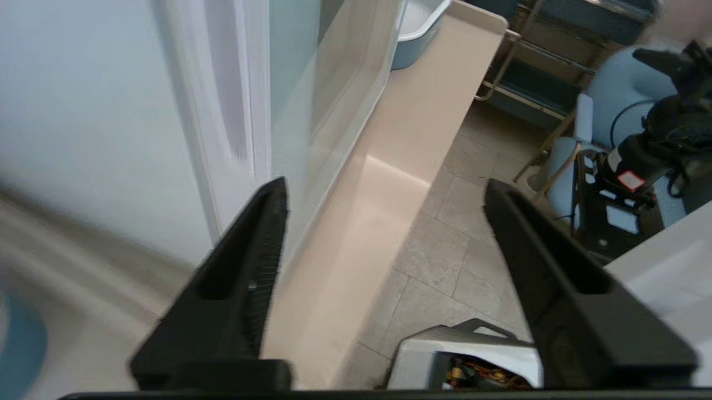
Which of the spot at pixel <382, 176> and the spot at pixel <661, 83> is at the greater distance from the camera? The spot at pixel <661, 83> is deeper.
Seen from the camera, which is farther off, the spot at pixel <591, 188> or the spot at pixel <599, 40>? The spot at pixel <599, 40> is further away.
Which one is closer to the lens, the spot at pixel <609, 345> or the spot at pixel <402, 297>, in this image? The spot at pixel <609, 345> is closest.
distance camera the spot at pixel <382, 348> About 1.23 metres.
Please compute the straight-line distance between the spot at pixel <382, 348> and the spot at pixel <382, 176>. I get 0.93 metres.
